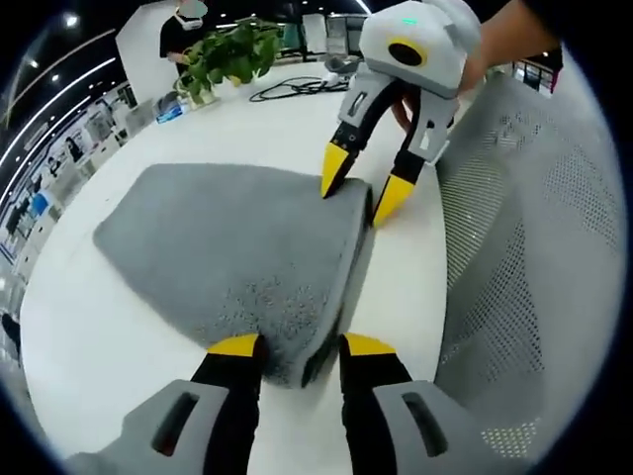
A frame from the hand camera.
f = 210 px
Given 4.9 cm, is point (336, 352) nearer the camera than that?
No

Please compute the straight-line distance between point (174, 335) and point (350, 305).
14.2 cm

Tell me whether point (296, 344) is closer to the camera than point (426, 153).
Yes

